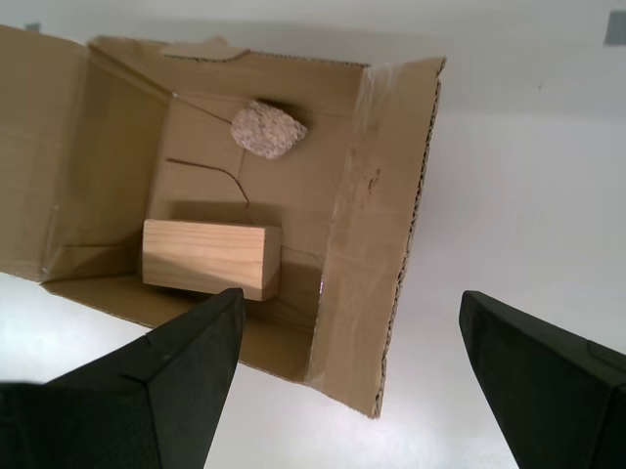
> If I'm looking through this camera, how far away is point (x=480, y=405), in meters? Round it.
Somewhere near 0.31m.
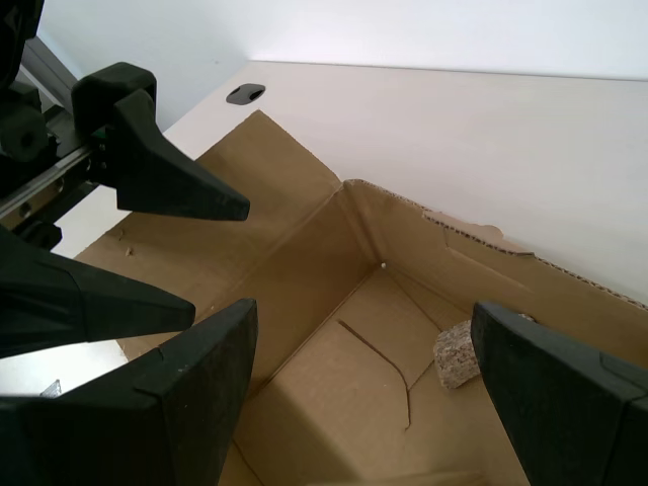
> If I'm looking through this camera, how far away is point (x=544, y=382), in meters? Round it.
Somewhere near 0.07m.
